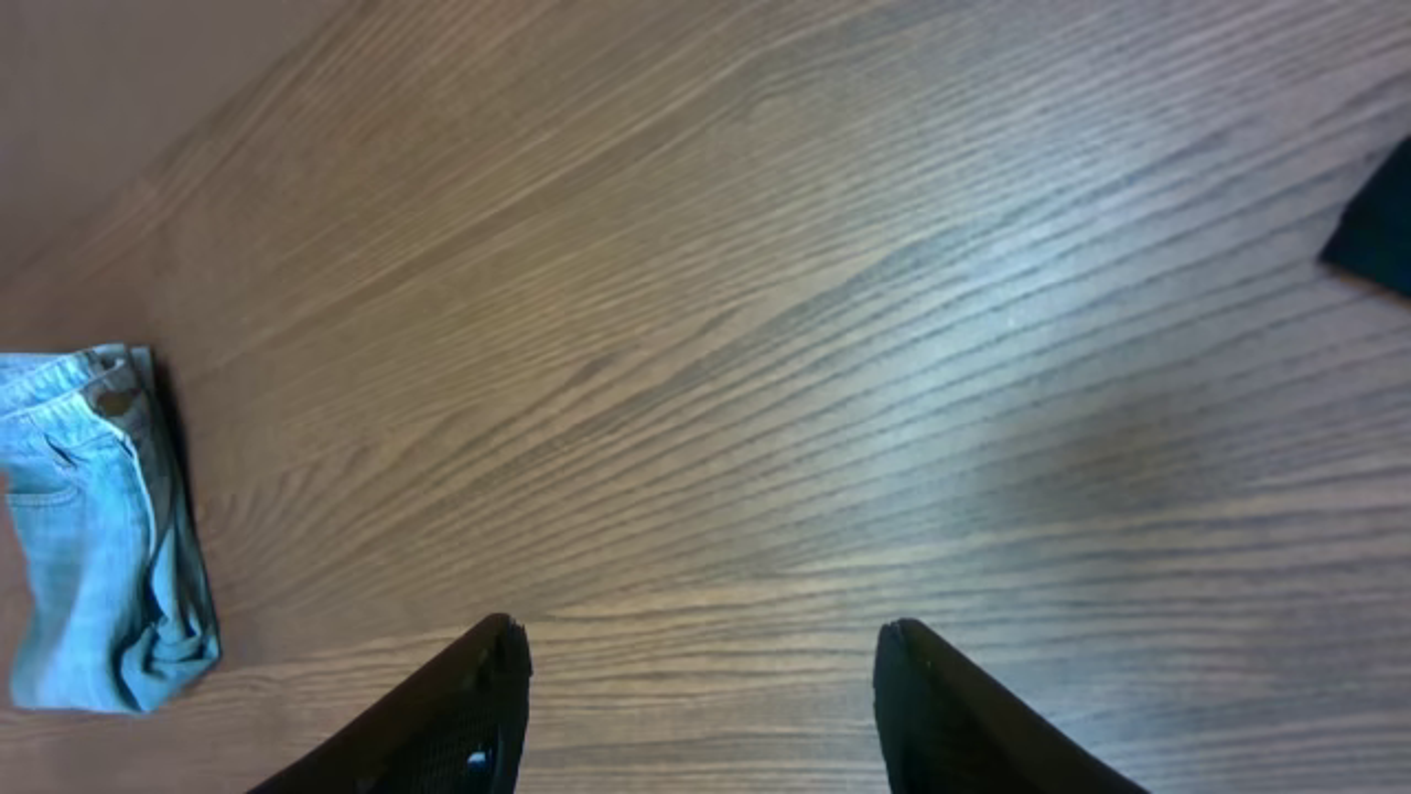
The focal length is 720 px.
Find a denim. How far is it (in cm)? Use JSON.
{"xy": [120, 642], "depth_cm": 50.2}
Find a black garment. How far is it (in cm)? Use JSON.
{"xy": [1370, 245], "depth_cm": 22.2}
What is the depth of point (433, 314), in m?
0.411
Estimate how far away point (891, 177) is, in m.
0.294
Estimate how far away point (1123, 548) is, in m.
0.264
